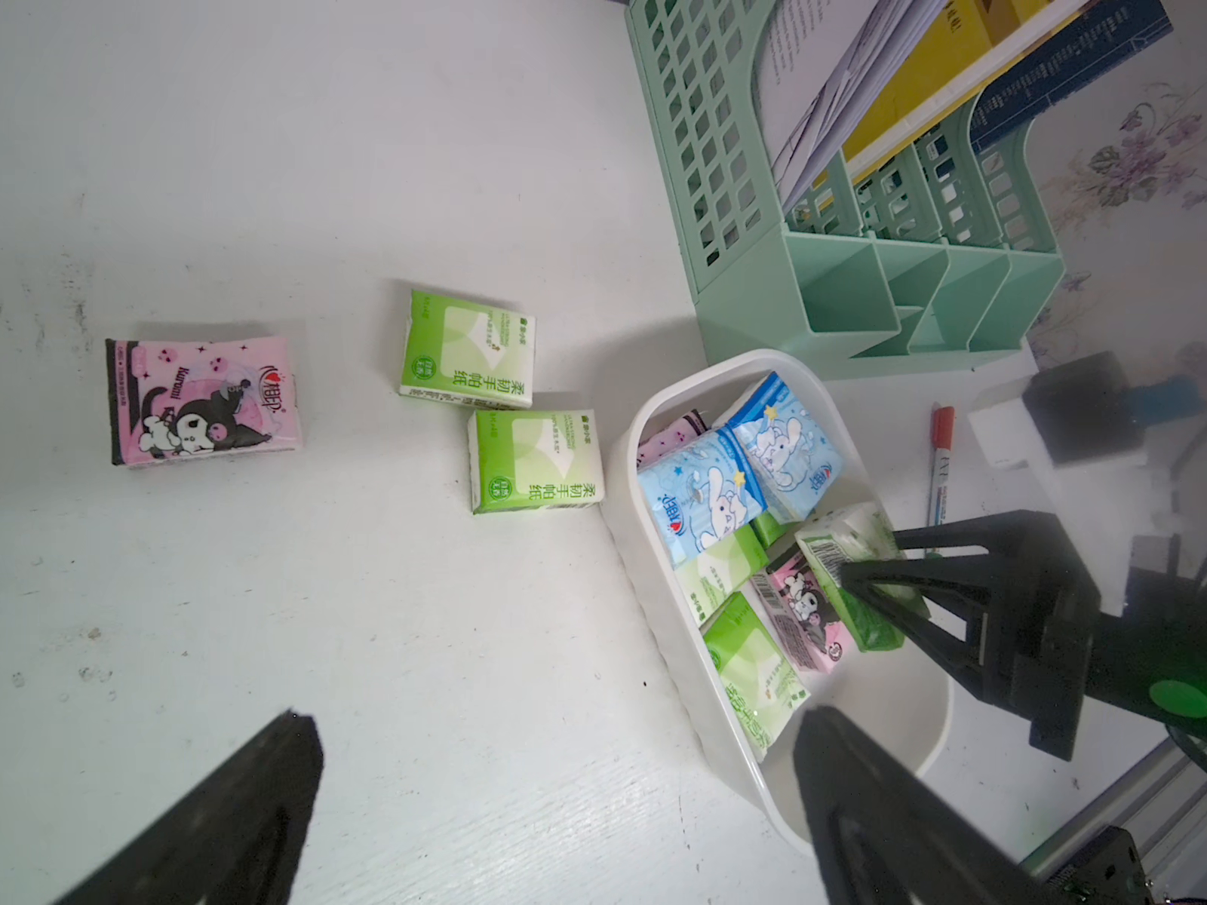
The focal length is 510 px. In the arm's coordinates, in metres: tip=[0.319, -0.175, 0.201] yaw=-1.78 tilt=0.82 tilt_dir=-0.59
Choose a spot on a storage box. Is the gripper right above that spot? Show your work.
Storage box: pixel (881, 722)
Going straight down, the gripper lands at: (425, 648)
Offset right in the picture ~ 0.289 m
Offset up in the picture ~ -0.048 m
Picture right, in the arm's axes = (cos(yaw), sin(yaw)) = (cos(-1.78), sin(-1.78)) = (-0.208, -0.978)
Picture up, in the arm's axes = (-sin(yaw), cos(yaw)) = (0.978, -0.208)
Move = offset right * picture right + offset up * picture up = 0.289 * (-0.208, -0.978) + (-0.048) * (0.978, -0.208) = (-0.107, -0.273) m
Goal = tip + move = (0.319, -0.175) + (-0.107, -0.273) = (0.212, -0.448) m
Length of the move = sqrt((-0.107)**2 + (-0.273)**2) = 0.293 m
Lined up (within 0.02 m)? 0.293 >= 0.02, so no
